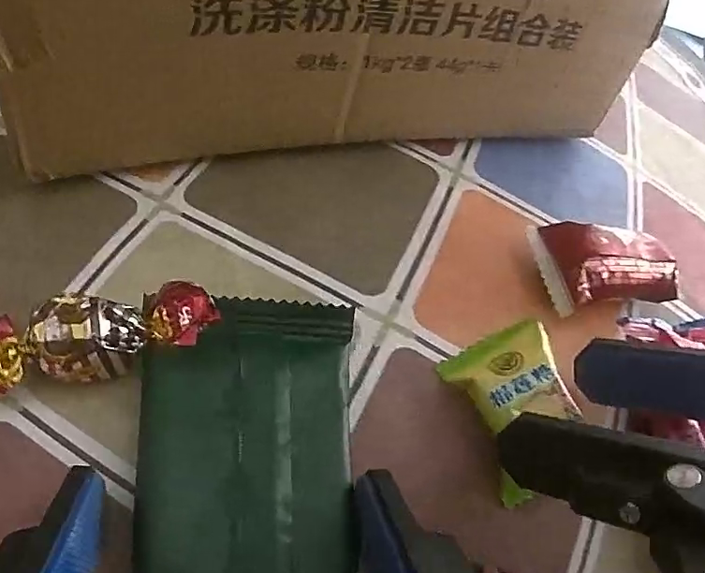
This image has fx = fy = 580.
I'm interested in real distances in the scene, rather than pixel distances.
1. Distance of point 36,301 relative to point 461,330? Roughly is fine.
0.12 meters
2. At what distance from the camera does point 36,301 appear? Roughly is fine.
0.14 meters
3. How far back from the lens is point 206,9? Roughly is fine.
0.13 meters
4. What is the direct line distance between point 154,433 and point 500,33? Roughly is fine.
0.16 meters
5. how far past point 154,433 is point 500,33, depth-wise
Roughly is fine.
0.06 meters
6. For this image, determine the depth of point 461,330. Roughly is fine.
0.16 meters
7. Give me the range from the camera to point 523,245. Roughly is fine.
0.19 meters
